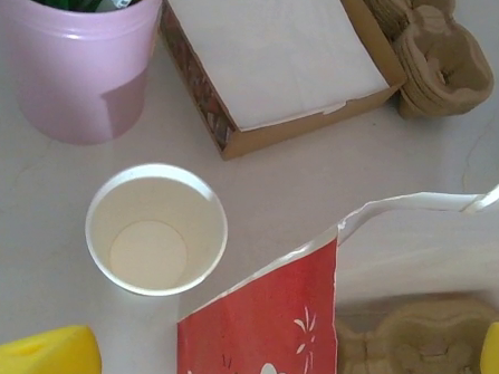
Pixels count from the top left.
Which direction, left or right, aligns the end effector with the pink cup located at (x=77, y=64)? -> Left
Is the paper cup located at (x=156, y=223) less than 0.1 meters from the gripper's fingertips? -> No
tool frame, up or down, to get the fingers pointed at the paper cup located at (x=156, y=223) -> Down
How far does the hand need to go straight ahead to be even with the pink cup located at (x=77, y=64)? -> 0.22 meters
